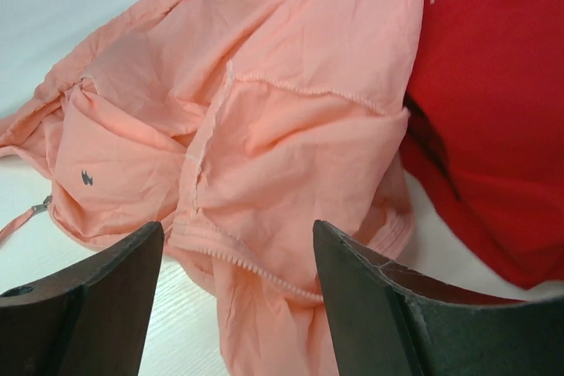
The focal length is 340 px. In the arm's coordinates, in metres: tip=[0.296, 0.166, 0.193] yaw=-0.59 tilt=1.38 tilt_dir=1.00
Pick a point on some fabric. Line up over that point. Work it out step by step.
Fabric: at (487, 148)
Spot straight below the gripper: (250, 272)
Gap right in the image ~ 0.166 m
Gap up in the image ~ 0.079 m
Image right, in the arm's axes = (cos(yaw), sin(yaw)) = (cos(-0.59), sin(-0.59)) = (0.831, -0.556)
Image up, in the arm's axes = (-sin(yaw), cos(yaw)) = (0.556, 0.831)
Move = gap right * image right + gap up * image up = 0.166 * (0.831, -0.556) + 0.079 * (0.556, 0.831) = (0.182, -0.027) m
New position = tip + move = (0.296, 0.166) + (0.182, -0.027) = (0.478, 0.139) m
Distance to move = sqrt(0.182**2 + (-0.027)**2) = 0.184 m
Lined up before moving (within 0.02 m)? 0.184 >= 0.02, so no
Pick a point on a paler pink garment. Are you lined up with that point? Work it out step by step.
Paler pink garment: at (211, 123)
Spot straight below the gripper: (250, 272)
Gap right in the image ~ -0.028 m
Gap up in the image ~ 0.116 m
Image right, in the arm's axes = (cos(yaw), sin(yaw)) = (cos(-0.59), sin(-0.59)) = (0.831, -0.556)
Image up, in the arm's axes = (-sin(yaw), cos(yaw)) = (0.556, 0.831)
Move = gap right * image right + gap up * image up = -0.028 * (0.831, -0.556) + 0.116 * (0.556, 0.831) = (0.041, 0.112) m
New position = tip + move = (0.296, 0.166) + (0.041, 0.112) = (0.337, 0.278) m
Distance to move = sqrt(0.041**2 + 0.112**2) = 0.119 m
Lined up (within 0.02 m)? 0.119 >= 0.02, so no
